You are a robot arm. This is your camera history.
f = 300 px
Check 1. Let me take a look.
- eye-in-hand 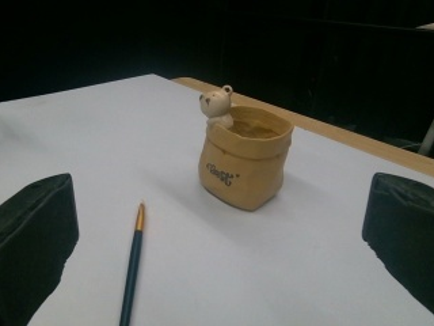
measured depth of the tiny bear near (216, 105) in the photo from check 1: 258 mm
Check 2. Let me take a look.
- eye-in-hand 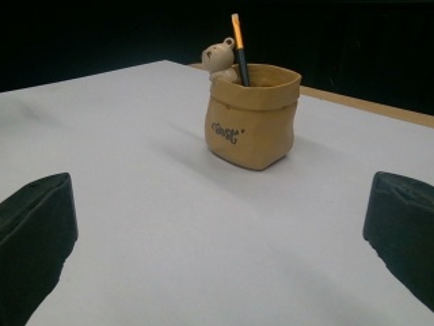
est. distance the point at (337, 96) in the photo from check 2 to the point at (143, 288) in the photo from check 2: 454 mm
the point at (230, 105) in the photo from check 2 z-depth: 251 mm
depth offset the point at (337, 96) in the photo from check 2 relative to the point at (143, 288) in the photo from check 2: 341 mm
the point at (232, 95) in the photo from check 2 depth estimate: 245 mm
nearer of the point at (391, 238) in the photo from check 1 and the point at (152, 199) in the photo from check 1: the point at (391, 238) in the photo from check 1
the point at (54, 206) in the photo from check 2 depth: 73 mm
